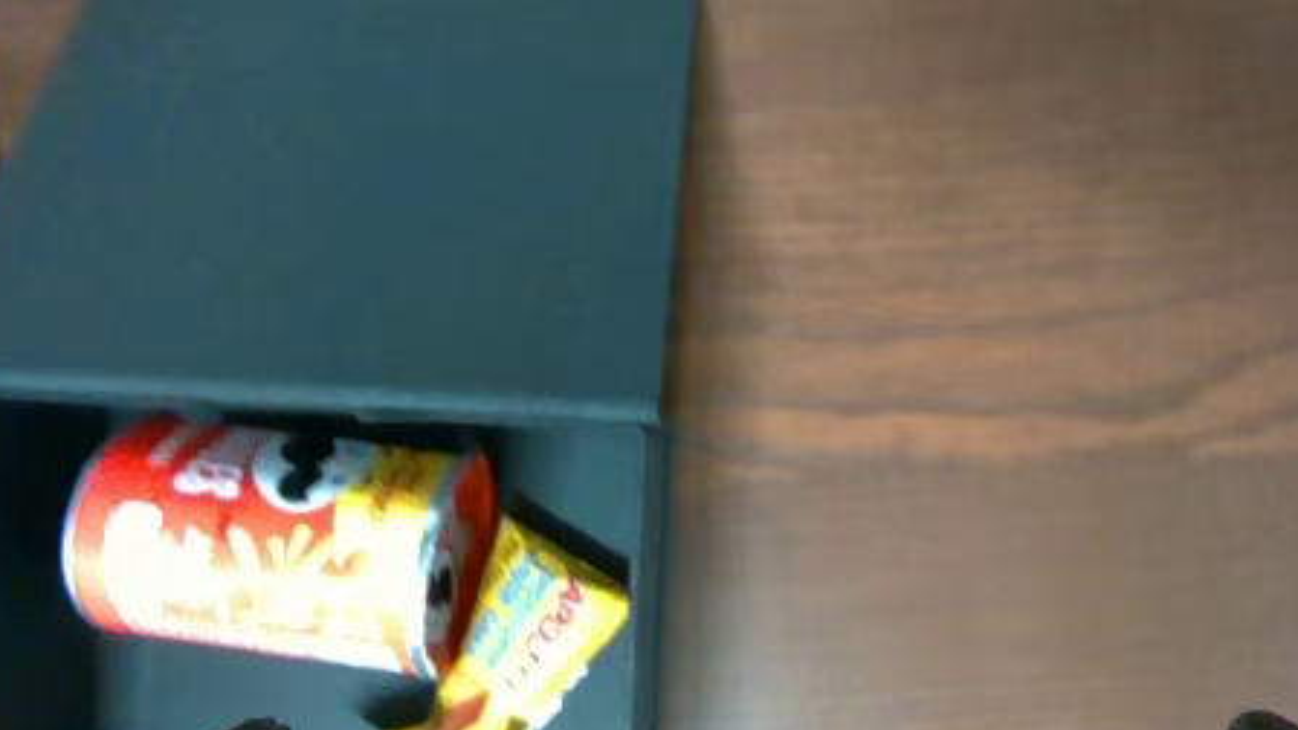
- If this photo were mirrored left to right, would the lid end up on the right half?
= yes
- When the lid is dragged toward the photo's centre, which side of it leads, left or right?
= right
